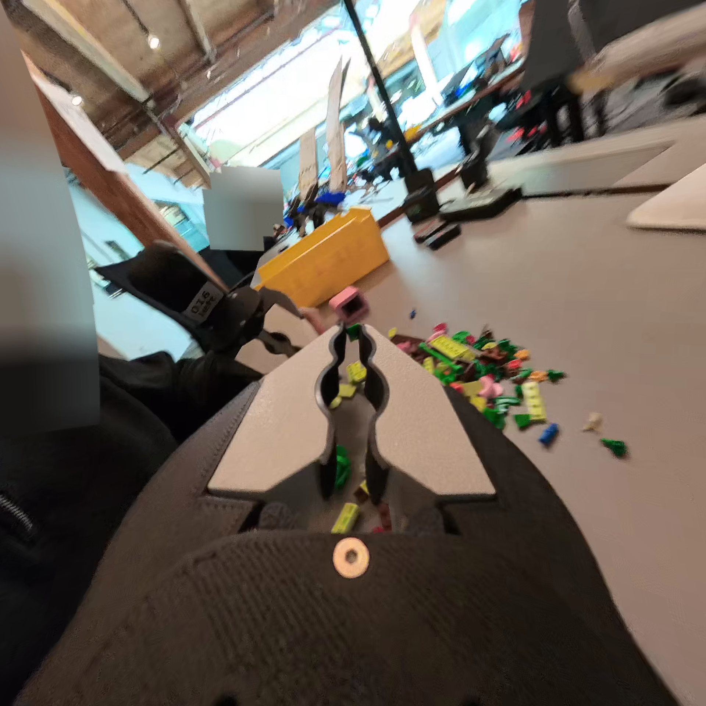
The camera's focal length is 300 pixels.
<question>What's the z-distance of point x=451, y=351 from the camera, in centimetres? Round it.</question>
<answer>27 centimetres</answer>
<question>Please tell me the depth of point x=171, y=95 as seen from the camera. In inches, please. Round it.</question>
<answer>187 inches</answer>
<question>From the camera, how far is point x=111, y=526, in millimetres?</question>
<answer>245 millimetres</answer>
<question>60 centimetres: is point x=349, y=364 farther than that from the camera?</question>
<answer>no</answer>
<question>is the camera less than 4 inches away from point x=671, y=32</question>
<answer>no</answer>
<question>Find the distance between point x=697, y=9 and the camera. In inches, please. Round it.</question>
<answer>7 inches</answer>
